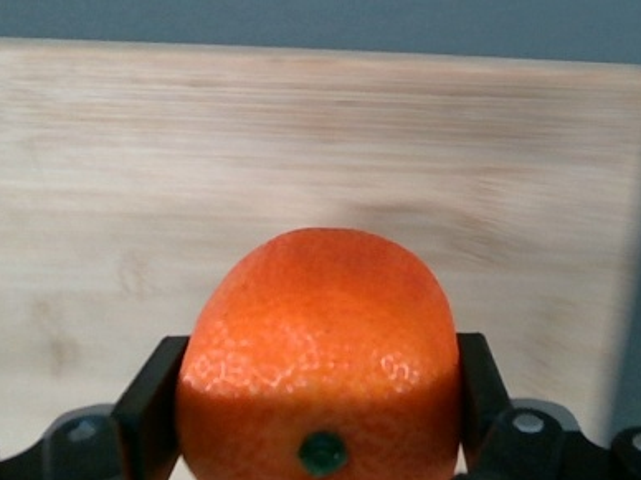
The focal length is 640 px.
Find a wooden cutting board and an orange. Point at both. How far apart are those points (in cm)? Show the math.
Wooden cutting board: at (47, 200), depth ≈ 22.3 cm
Orange: at (318, 388), depth ≈ 11.9 cm
Gap across the image ≈ 10.6 cm
Depth gap = 22.3 − 11.9 = 10.4 cm
Distance = √(gap across the image² + depth gap²) = √(10.6² + 10.4²) = 14.8 cm
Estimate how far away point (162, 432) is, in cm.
13.4
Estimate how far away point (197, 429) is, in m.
0.13
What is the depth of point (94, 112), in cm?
21.3
